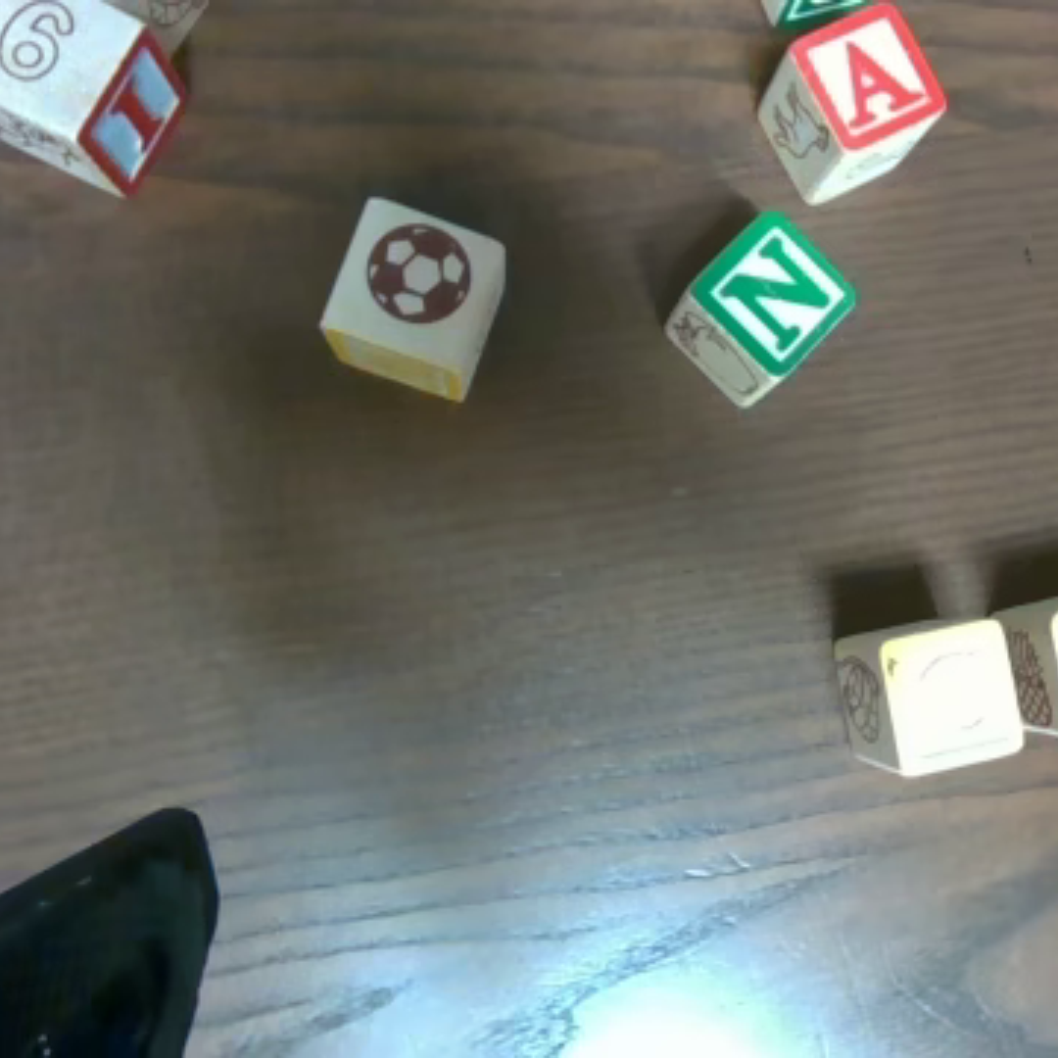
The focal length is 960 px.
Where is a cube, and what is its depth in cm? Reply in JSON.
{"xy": [853, 101], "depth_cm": 21.9}
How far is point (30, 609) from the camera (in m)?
0.207
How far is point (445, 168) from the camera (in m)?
0.232
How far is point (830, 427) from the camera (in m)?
0.243
